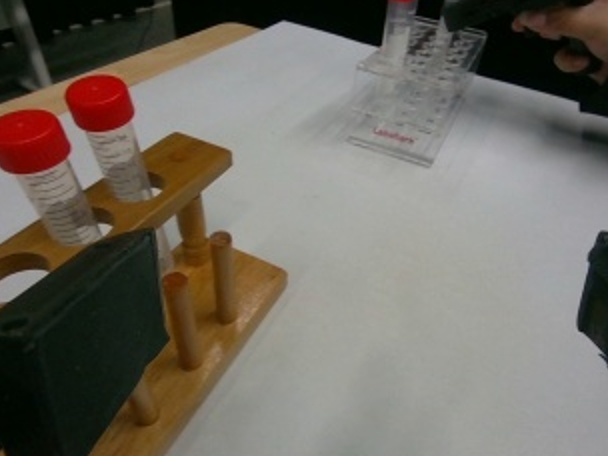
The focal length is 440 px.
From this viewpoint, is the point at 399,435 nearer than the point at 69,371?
No

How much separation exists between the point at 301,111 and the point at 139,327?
1.241 feet

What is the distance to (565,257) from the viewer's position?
293 mm

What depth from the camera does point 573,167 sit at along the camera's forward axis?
38.2 cm

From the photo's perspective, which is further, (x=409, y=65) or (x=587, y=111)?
(x=587, y=111)

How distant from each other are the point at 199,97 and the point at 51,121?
12.61 inches

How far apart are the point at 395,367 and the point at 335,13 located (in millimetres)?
1113

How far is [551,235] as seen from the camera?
31.1 centimetres

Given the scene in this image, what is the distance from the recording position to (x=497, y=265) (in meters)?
0.29

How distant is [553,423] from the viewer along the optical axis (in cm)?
20.5

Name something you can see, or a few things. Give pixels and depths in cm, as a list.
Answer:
- wooden rack (187, 165): 20.6 cm

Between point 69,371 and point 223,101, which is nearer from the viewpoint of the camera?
point 69,371

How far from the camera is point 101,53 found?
6.621 ft

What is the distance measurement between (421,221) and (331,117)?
163mm

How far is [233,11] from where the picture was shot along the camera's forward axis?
1446 mm

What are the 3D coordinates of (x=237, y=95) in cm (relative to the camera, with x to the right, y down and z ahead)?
(-6.8, -13.6, 45.1)

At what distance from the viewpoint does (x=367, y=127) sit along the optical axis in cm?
37.8

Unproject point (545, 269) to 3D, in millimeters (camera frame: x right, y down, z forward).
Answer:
(163, 28, 284)
